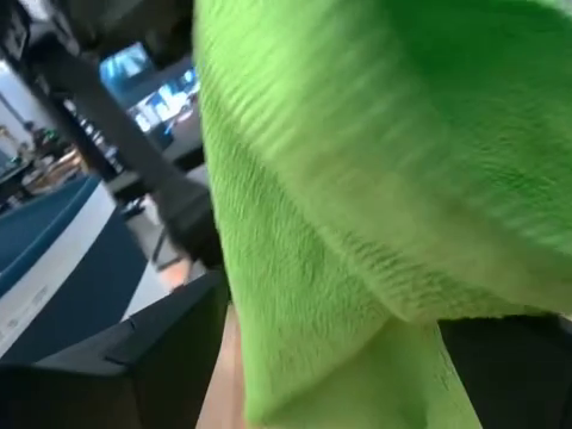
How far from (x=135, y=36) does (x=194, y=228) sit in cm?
37.6

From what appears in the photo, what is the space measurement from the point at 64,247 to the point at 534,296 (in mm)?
311

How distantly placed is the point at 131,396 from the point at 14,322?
0.237 meters

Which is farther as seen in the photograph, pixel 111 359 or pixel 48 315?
pixel 48 315

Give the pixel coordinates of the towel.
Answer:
[395, 179]

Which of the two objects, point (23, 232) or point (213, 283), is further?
point (23, 232)

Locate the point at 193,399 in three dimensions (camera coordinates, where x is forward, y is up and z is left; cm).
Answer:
(7.9, -3.8, 1.9)

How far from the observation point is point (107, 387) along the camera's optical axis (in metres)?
0.050

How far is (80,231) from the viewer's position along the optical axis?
0.316 metres

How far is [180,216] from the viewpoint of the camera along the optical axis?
49.1cm

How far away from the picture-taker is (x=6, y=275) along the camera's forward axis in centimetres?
24.6

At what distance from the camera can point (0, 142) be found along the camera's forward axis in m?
3.409

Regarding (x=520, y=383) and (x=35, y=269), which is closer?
(x=520, y=383)

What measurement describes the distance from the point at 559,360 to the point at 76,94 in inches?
21.02

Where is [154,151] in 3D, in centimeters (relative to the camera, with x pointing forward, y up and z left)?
(50.0, 8.0, 16.8)

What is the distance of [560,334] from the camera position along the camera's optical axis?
0.064 m

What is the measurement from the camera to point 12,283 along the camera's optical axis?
0.248 m

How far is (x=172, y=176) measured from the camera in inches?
19.80
